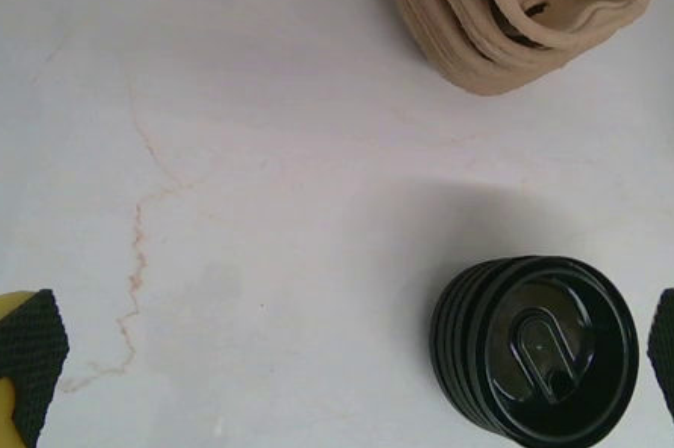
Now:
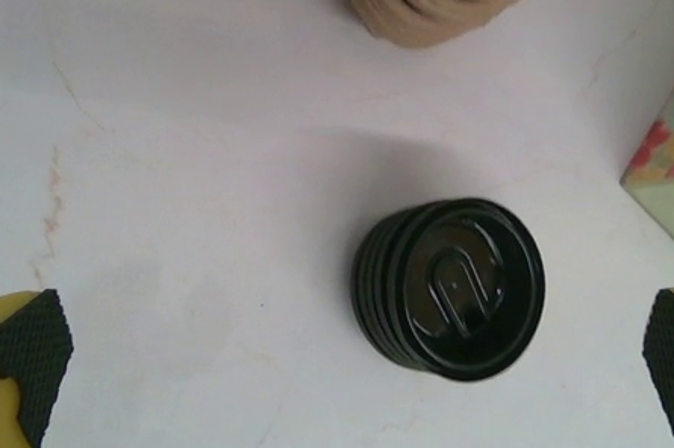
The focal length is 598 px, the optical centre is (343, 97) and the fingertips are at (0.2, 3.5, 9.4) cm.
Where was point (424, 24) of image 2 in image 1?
[498, 73]
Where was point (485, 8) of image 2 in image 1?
[562, 55]
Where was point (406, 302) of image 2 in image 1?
[487, 363]
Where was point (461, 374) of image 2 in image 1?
[545, 446]
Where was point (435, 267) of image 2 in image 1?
[518, 327]
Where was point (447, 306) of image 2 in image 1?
[531, 369]
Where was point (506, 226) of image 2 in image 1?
[595, 287]
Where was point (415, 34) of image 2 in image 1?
[489, 82]
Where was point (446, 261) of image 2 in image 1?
[530, 321]
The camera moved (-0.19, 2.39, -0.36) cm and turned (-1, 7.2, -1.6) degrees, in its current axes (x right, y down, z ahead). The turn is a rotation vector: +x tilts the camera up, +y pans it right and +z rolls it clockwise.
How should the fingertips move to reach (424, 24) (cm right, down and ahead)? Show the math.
In image 1: (498, 73)
Lens distortion: small
With the camera's turn undone = (498, 73) rotated by (1, -7.2, 1.6) degrees = (421, 66)
Parallax in y = 66 - 24 = 42 px
Pixels from centre = 66 - 97 = -31 px
Depth = (focal length * move down - pixels from centre * move ahead) / parallax = (598 * 2.39 - (-31) * (-0.36)) / 42 = (1429.22 - 11.16) / 42 = 1418.06 / 42 = 33.8 cm
Right of the camera = (x - centre x) * depth / focal length = (424 - 343) * 33.8 / 598 = 4.6 cm
Down from the camera = (y - centre y) * depth / focal length = (24 - 97) * 33.8 / 598 = -4.1 cm
From the fingertips = (right, down, depth) - fingertips = (4.6, -4.1, 33.8) - (0.2, 3.5, 9.4) = (4.4, -7.6, 24.4) cm
Is that point where the fingertips would close? no
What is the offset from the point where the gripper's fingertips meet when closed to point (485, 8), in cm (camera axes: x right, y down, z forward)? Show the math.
In image 1: (562, 55)
Lens distortion: small
With the camera's turn undone = (562, 55) rotated by (1, -7.2, 1.6) degrees = (482, 51)
Parallax in y = 51 - 8 = 43 px
Pixels from centre = 51 - 97 = -46 px
Depth = (focal length * move down - pixels from centre * move ahead) / parallax = (598 * 2.39 - (-46) * (-0.36)) / 43 = (1429.22 - 16.56) / 43 = 1412.66 / 43 = 32.9 cm
Right of the camera = (x - centre x) * depth / focal length = (485 - 343) * 32.9 / 598 = 7.8 cm
Down from the camera = (y - centre y) * depth / focal length = (8 - 97) * 32.9 / 598 = -4.9 cm
From the fingertips = (right, down, depth) - fingertips = (7.8, -4.9, 32.9) - (0.2, 3.5, 9.4) = (7.6, -8.4, 23.5) cm
Is that point where the fingertips would close? no
